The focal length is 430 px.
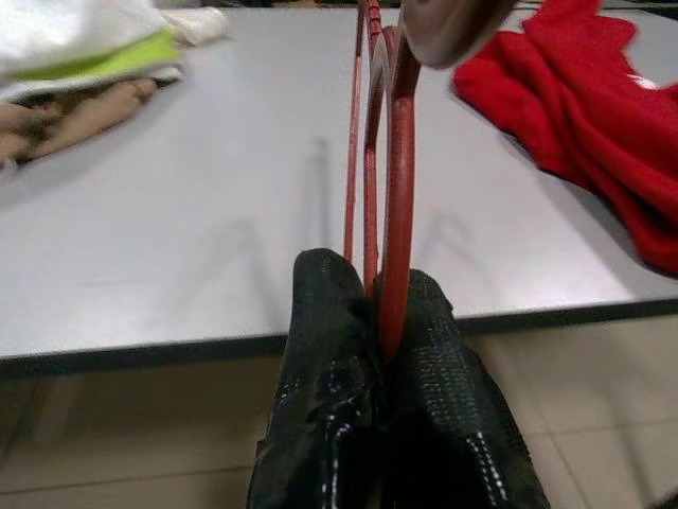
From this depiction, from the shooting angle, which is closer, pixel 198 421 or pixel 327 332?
pixel 327 332

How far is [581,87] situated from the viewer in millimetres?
294

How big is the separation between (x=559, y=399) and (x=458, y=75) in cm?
77.8

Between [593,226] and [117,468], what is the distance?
0.90 m

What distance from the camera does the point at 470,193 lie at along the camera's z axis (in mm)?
269

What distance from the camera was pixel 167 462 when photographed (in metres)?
0.81

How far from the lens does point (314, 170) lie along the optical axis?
0.28 m

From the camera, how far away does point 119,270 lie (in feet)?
0.69

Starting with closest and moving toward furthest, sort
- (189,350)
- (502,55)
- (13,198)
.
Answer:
(189,350) < (13,198) < (502,55)

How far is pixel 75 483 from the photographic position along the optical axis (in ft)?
2.59

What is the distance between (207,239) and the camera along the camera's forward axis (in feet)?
0.76

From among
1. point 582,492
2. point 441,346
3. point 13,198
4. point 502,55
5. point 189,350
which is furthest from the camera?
point 582,492

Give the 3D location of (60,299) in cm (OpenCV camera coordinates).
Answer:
(-13.1, 2.3, 19.9)

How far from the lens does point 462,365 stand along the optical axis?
60 millimetres

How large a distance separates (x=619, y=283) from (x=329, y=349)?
210mm

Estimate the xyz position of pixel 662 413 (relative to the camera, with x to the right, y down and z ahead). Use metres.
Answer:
(0.663, 0.332, 0.875)

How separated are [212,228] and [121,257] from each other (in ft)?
0.16

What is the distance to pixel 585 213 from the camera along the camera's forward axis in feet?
0.84

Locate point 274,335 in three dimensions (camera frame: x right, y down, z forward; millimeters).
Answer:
(-29, 37, 188)

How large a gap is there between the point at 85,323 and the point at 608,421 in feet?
3.24

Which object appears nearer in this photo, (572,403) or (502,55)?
(502,55)

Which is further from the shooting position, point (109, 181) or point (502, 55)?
point (502, 55)

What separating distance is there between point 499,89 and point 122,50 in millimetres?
315
